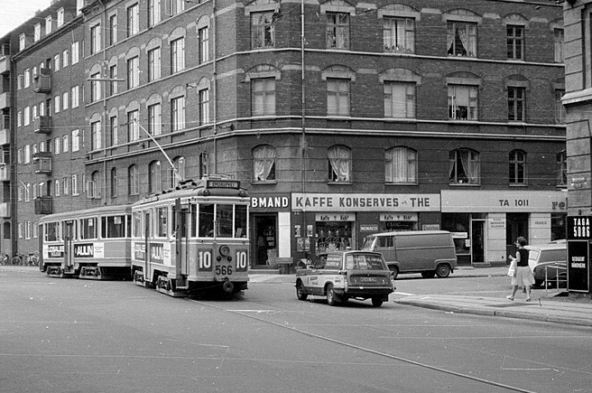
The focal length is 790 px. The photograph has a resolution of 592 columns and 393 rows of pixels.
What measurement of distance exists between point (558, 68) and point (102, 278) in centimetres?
2832

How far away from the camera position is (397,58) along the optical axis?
43.1 metres

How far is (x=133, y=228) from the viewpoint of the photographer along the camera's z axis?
3278 centimetres

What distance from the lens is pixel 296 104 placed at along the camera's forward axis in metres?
41.3

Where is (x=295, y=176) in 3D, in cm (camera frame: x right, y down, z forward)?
(-2, -104, 4121)

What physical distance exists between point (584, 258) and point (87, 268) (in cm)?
2515

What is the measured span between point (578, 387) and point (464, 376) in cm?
148

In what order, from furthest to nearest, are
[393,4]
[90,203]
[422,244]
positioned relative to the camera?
[90,203] > [393,4] > [422,244]

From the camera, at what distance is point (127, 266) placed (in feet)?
120

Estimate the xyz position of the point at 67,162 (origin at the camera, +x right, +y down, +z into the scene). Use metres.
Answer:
(-18.55, -2.78, 64.50)

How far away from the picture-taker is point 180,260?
24.7 m

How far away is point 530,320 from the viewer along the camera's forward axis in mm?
19134

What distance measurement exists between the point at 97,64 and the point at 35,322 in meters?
43.4

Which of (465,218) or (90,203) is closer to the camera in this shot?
(465,218)

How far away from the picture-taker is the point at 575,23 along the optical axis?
2319 centimetres

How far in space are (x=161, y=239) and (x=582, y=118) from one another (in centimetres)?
1418

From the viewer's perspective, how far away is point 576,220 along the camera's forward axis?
23.0 m

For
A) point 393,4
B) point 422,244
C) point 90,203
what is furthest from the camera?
point 90,203

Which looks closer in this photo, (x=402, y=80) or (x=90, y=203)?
(x=402, y=80)

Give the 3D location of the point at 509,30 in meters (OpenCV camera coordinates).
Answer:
(12.39, -9.64, 45.63)

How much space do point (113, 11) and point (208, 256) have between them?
3635cm

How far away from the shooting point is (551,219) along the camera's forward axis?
45984 mm

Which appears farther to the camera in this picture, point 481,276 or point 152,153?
point 152,153
